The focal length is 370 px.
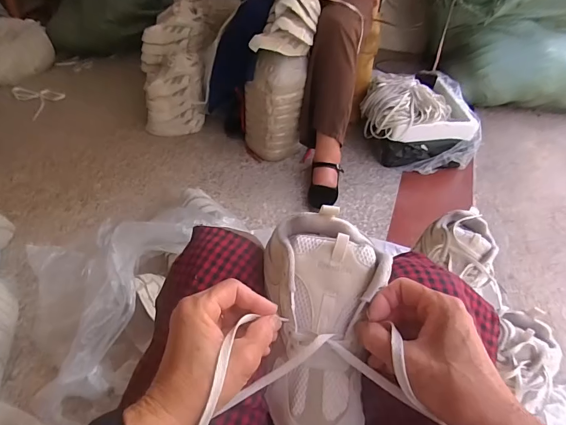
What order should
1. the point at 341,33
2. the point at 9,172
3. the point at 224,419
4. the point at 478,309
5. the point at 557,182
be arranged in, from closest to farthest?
the point at 224,419 < the point at 478,309 < the point at 341,33 < the point at 9,172 < the point at 557,182

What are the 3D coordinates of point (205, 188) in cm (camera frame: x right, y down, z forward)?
(-24.4, -7.4, 114.0)

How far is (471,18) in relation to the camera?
1352 millimetres

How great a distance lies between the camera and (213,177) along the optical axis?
3.876ft

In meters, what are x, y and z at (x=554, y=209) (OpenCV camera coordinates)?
(0.805, -0.009, 1.179)

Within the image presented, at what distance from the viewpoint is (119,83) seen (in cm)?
161.4

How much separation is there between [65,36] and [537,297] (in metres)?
2.043

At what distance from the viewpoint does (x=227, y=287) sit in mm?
307

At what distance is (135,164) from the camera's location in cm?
120.5

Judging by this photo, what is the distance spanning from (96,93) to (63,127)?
0.897 feet

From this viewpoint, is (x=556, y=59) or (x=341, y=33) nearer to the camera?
(x=341, y=33)

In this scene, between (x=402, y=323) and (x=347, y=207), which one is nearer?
(x=402, y=323)

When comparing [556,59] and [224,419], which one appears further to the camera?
[556,59]

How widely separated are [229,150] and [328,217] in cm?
95.9

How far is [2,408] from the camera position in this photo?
569mm

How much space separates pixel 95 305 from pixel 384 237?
0.727 m

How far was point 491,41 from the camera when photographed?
1357 mm

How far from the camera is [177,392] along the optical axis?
0.838 feet

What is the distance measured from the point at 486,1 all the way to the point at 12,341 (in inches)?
66.36

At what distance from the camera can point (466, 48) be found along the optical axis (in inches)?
55.21

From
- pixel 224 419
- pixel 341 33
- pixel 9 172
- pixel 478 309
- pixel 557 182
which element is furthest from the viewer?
pixel 557 182

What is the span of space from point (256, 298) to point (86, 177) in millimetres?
1052

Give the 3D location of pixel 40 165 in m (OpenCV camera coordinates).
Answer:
(-0.805, -0.156, 1.175)
